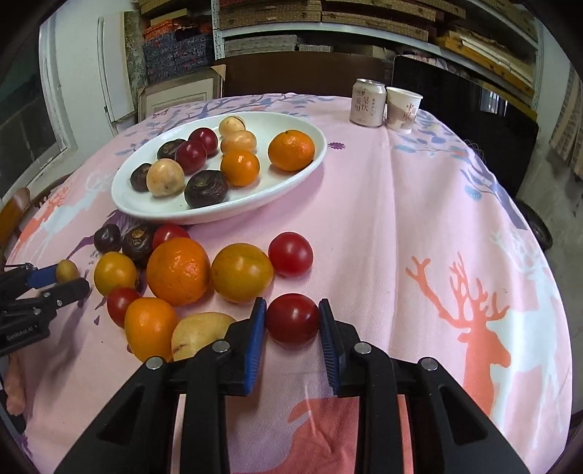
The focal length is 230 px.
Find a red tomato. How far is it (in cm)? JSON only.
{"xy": [290, 252], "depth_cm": 14.2}
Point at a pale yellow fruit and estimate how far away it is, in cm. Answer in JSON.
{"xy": [199, 330], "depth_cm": 9.8}
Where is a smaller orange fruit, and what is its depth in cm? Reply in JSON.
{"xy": [239, 165], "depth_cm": 19.0}
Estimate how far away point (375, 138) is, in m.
0.319
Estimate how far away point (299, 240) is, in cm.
14.6
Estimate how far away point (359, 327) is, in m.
0.125
